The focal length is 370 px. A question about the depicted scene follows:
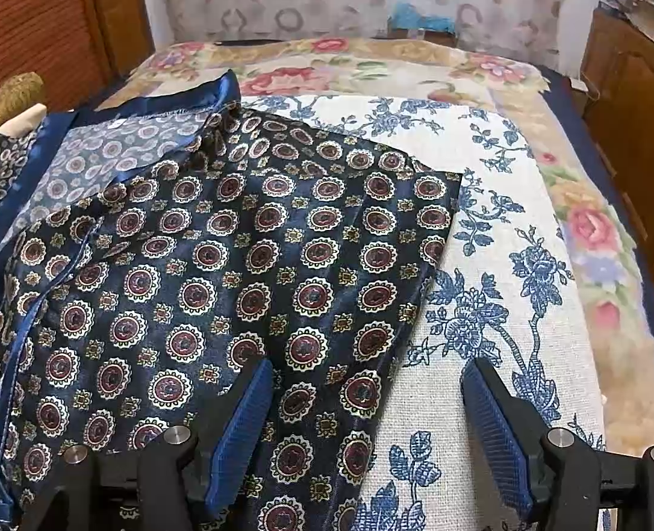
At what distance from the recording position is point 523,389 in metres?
0.113

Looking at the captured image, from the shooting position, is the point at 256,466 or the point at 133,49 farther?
the point at 133,49

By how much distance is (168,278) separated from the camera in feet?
0.483

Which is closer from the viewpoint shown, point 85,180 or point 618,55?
point 85,180

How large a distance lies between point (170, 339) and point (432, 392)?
98 mm

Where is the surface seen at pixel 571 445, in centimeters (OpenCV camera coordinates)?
(5.4, 4.1, 6.3)

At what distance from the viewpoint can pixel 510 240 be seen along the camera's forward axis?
158 mm

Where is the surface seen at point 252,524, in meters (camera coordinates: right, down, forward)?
(-0.024, 0.075, 0.087)

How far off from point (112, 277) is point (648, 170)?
1.555 meters

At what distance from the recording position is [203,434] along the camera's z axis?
0.078 m

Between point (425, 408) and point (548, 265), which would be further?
point (548, 265)

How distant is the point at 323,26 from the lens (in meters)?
1.674

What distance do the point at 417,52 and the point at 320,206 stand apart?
1.129m

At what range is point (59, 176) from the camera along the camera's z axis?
0.783 ft

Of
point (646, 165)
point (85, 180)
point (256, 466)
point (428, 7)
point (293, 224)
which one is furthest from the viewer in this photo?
point (428, 7)

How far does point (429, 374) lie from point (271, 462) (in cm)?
6.1

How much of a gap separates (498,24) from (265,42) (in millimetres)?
1145

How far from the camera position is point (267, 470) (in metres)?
0.098

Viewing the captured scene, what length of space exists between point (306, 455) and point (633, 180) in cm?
159.9

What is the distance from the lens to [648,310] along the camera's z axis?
1.343 feet

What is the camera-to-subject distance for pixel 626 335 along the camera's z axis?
385 millimetres

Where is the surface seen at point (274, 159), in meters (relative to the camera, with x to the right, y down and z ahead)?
(-0.029, -0.058, 0.196)

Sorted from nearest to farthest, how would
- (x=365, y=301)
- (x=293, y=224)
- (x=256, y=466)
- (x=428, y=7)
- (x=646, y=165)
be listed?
(x=256, y=466), (x=365, y=301), (x=293, y=224), (x=646, y=165), (x=428, y=7)
